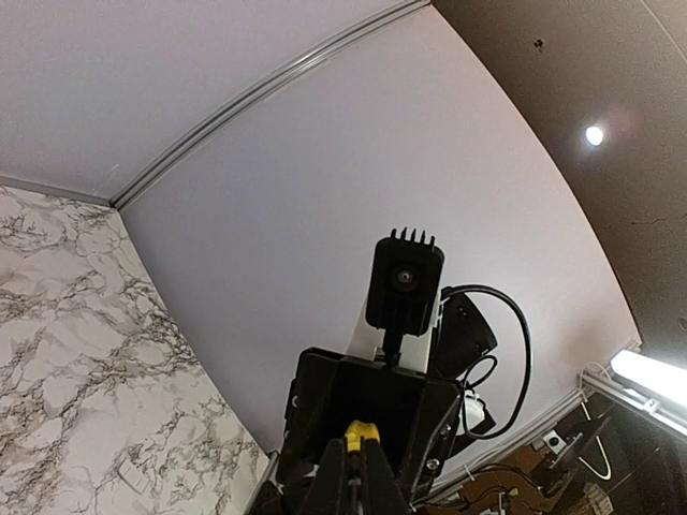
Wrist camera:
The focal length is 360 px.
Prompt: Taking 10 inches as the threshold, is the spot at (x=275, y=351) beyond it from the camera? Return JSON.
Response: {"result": true}

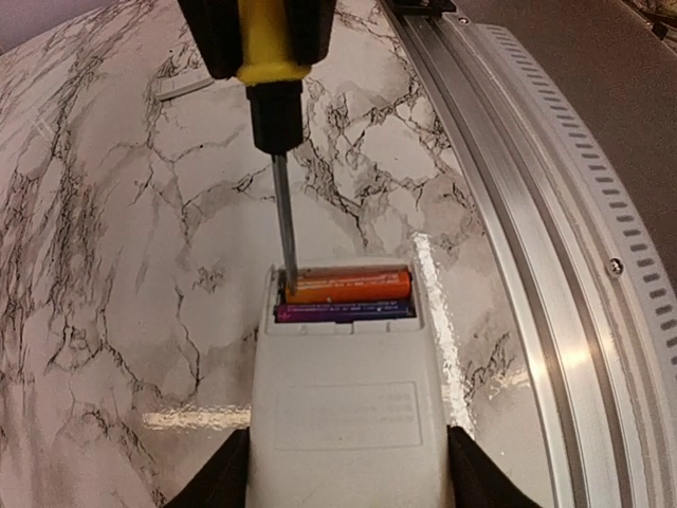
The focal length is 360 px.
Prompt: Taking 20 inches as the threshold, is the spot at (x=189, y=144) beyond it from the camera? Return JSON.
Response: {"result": false}

